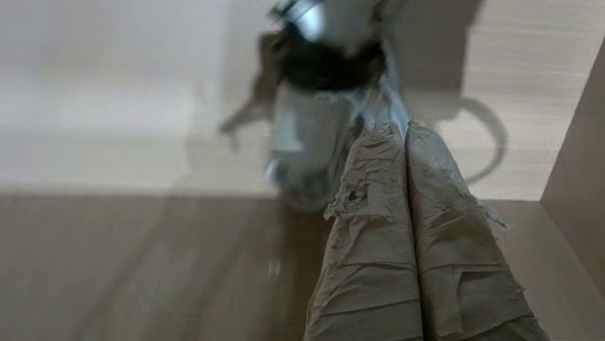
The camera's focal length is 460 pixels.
[request] Give me the direct distance from pixel 538,21 to the blurred hair dryer seen at 325,49. I need it in millimetres. Reply in plain English.
[reply] approx 130 mm
[request] What's the depth to pixel 538,21 in millimetres? Reply in plain English.
[reply] It's roughly 233 mm from the lens.
[request] Distance from camera: which is greater, pixel 66,57 or the blurred hair dryer seen at 325,49? Reply in plain English.
[reply] It would be pixel 66,57.
[request] Do you think pixel 211,139 or pixel 355,64 is closer to the camera? Reply in plain English.
[reply] pixel 355,64
[request] I'd like the distance from the camera to pixel 169,54. I need it in millimetres. Reply in plain English.
[reply] 260 mm.
